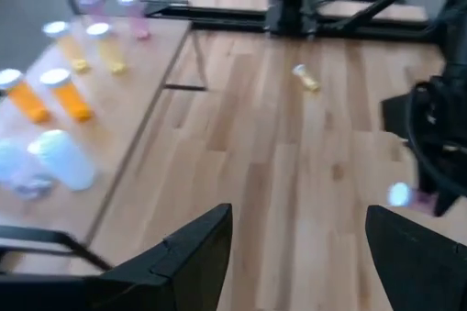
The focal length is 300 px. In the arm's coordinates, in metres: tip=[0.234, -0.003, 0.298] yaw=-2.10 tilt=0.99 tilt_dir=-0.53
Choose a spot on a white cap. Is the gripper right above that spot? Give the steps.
White cap: at (54, 28)
Going straight down, the gripper lands: below the picture
Error right in the picture ≈ -0.296 m
Error up in the picture ≈ 0.312 m
Picture right, in the arm's axes = (cos(yaw), sin(yaw)) = (cos(-2.10), sin(-2.10)) = (-0.505, -0.863)
Picture up, in the arm's axes = (-sin(yaw), cos(yaw)) = (0.863, -0.505)
Move = error right × picture right + error up × picture up = -0.296 × (-0.505, -0.863) + 0.312 × (0.863, -0.505) = (0.419, 0.098) m
Target = tip + move = (0.234, -0.003) + (0.419, 0.098) = (0.653, 0.095) m
Distance to move = √(0.419² + 0.098²) = 0.430 m
Lined up (within 0.02 m)? 0.430 ≥ 0.02, so no
